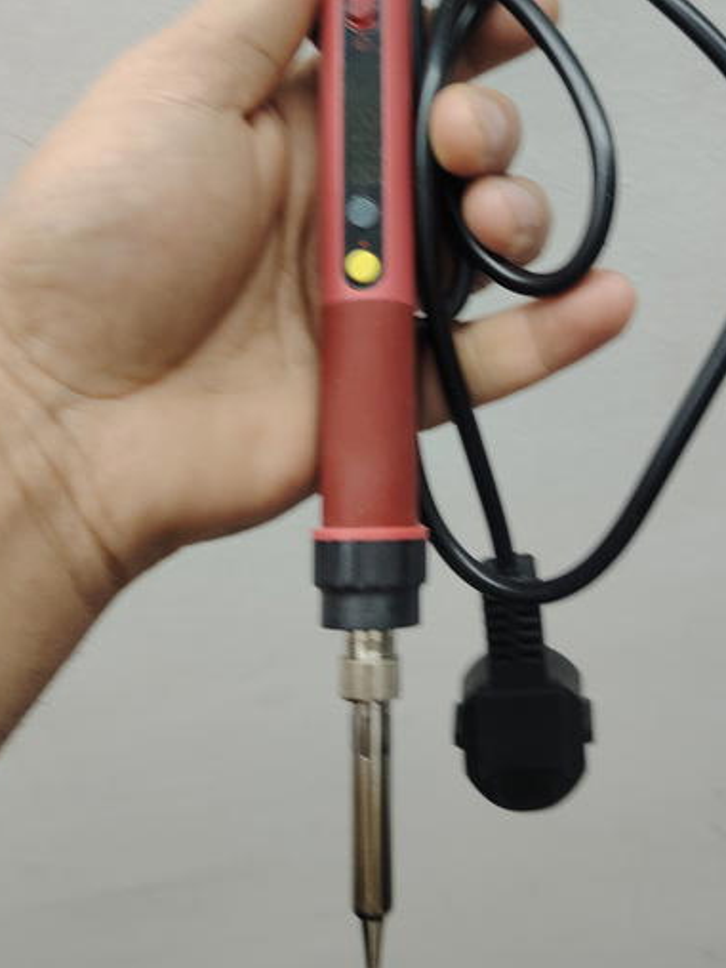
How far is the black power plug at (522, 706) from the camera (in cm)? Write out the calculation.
Edge pixels: (522, 604), (522, 813)
True span ≈ 5.9 cm
Span in pixels = 813 − 604 = 209 px
Focal length ≈ 1060 px
Distance from the camera = focal length × true span / span in pixels = 1060 × 5.9 / 209 = 29.9 cm
